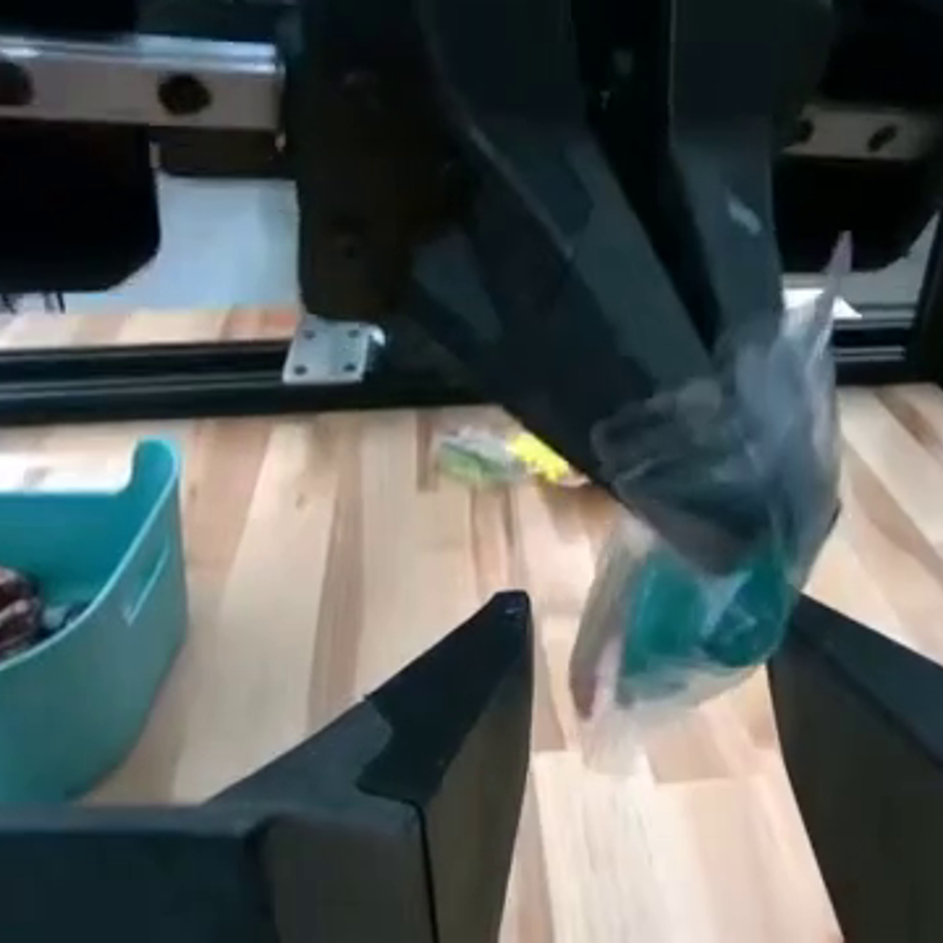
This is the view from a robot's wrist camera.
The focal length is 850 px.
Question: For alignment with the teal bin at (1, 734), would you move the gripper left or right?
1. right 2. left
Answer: 2

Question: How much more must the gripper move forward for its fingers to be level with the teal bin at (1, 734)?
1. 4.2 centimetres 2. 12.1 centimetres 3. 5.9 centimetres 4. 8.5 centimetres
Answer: 2

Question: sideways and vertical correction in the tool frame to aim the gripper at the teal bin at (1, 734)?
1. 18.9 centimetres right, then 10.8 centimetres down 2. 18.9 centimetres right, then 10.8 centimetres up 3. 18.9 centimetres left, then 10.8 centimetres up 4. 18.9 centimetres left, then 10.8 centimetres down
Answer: 4

